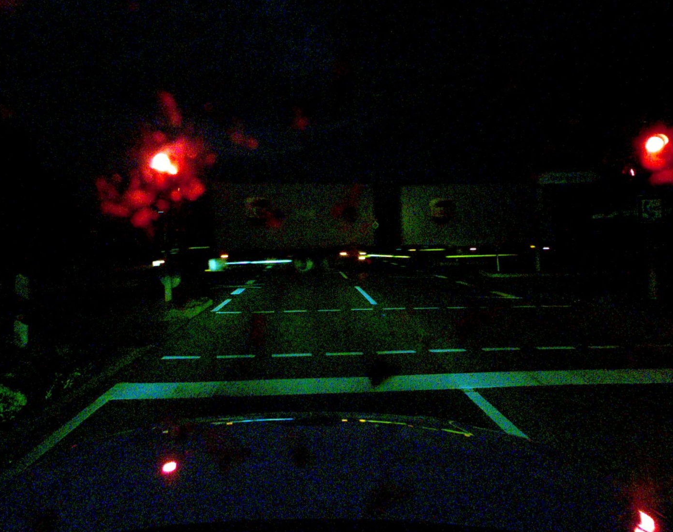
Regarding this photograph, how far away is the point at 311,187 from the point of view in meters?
20.5

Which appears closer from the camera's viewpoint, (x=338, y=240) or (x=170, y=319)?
(x=170, y=319)

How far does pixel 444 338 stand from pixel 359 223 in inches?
574

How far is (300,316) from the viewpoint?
9.06m

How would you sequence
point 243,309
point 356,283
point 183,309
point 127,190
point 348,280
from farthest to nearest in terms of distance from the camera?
point 127,190 > point 348,280 > point 356,283 > point 243,309 > point 183,309

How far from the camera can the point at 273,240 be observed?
1994cm

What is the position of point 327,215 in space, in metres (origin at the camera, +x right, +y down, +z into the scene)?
(-0.41, -2.21, 20.83)

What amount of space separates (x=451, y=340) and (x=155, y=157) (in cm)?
736

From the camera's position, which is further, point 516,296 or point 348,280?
point 348,280

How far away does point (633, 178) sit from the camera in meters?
10.6

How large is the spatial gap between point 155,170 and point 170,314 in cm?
331

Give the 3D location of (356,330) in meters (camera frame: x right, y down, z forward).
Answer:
(0.31, 1.04, 7.81)

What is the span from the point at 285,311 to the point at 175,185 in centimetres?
387

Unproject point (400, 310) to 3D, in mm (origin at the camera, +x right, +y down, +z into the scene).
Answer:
(1304, 896, 9770)

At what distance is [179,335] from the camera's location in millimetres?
7375

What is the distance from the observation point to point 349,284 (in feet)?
50.4

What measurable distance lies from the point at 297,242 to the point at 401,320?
40.0 feet

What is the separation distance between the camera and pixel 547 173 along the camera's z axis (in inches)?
714

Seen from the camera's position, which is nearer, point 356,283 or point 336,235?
point 356,283

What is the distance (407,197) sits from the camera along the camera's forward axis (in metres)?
21.9

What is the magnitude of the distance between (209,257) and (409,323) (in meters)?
12.9

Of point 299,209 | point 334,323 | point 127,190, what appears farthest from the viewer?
point 127,190

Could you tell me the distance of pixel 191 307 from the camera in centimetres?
987
